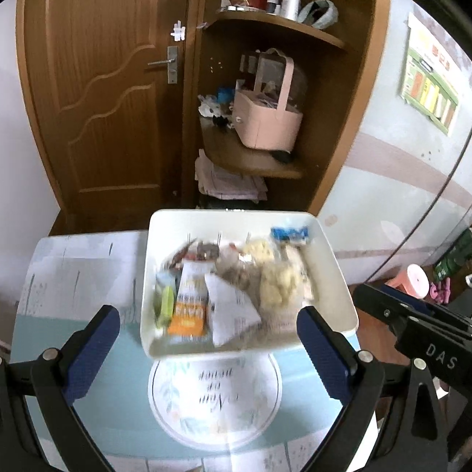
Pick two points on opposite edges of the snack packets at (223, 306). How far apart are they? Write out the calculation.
Physical size: about 9.0 cm
Edge pixels: (206, 274), (239, 335)
Apparent size = sqrt((239 - 206)^2 + (335 - 274)^2) = 69 px
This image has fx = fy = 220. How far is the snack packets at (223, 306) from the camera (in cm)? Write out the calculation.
Depth = focal length * physical size / apparent size = 220 * 9.0 / 69 = 28.7 cm
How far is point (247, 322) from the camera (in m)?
0.270
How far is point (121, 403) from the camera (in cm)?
25.2
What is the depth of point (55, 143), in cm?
92.7
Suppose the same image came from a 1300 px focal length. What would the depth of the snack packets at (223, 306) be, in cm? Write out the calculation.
Depth = focal length * physical size / apparent size = 1300 * 9.0 / 69 = 169.6 cm
